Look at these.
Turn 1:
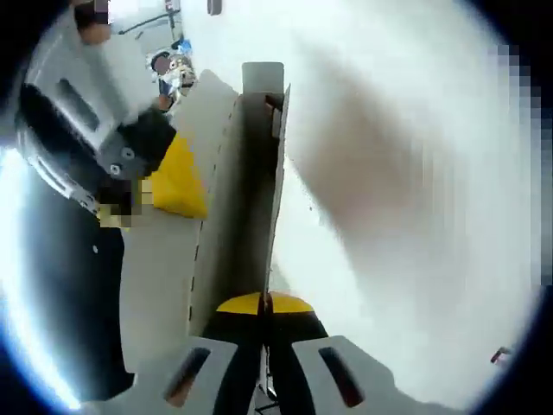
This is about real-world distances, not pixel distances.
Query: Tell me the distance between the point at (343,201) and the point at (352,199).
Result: 2.1 centimeters
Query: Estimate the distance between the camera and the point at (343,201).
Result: 23.5 centimeters
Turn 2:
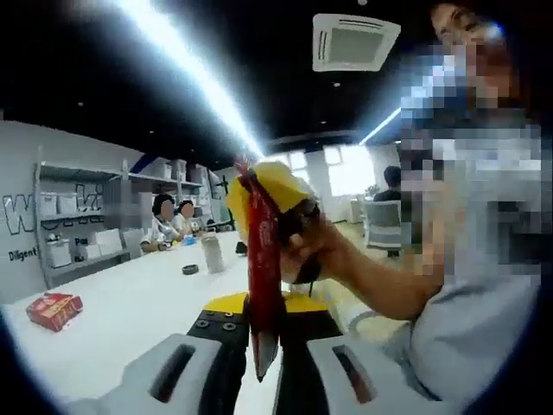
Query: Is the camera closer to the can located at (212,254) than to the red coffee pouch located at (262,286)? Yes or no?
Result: no
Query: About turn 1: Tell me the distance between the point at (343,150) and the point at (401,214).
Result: 9.7 centimeters
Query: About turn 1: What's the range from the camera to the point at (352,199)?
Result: 21.5 centimeters
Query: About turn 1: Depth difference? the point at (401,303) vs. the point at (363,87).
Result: 5.5 centimeters
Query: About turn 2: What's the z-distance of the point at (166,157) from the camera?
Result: 388.7 centimeters
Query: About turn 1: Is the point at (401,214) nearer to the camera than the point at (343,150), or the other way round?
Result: the point at (401,214)
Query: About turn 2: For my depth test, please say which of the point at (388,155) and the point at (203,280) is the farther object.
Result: the point at (388,155)
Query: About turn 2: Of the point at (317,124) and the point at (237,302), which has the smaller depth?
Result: the point at (237,302)
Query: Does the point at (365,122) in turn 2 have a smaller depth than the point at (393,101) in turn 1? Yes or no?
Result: no
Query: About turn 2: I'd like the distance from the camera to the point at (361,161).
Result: 490.1 centimeters
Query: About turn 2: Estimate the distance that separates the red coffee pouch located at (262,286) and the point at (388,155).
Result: 618.2 centimeters
